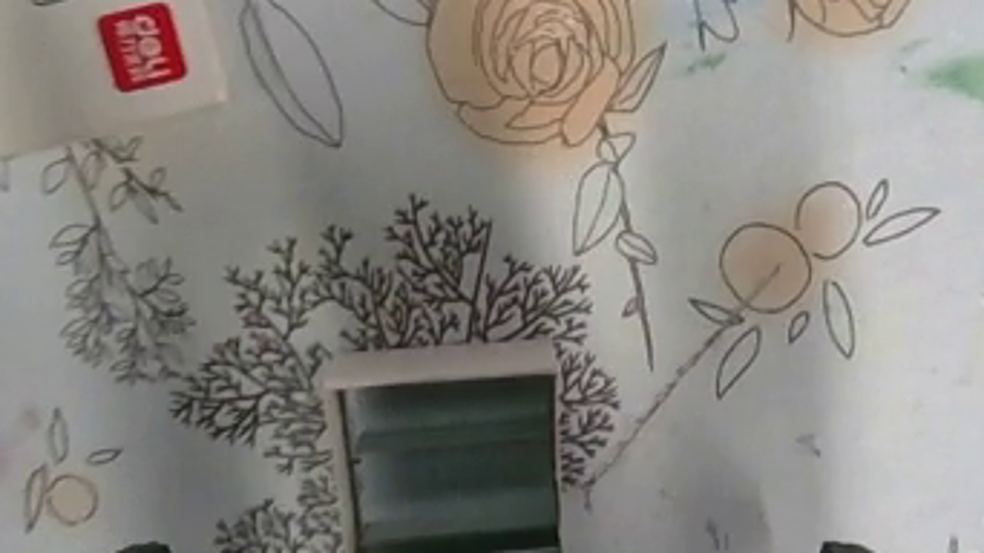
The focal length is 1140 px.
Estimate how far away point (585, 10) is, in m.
0.140
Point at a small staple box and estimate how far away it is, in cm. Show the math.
Pixel: (450, 427)
Edges: (345, 551), (558, 537)
Size in the image = √((558 - 345)² + (551 - 537)²) = 213 px
Actual size ≈ 2.9 cm
Depth = focal length × actual size / size in the image = 1140 × 2.9 / 213 = 15.5 cm
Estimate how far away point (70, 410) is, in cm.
15.7
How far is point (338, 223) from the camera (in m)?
0.149
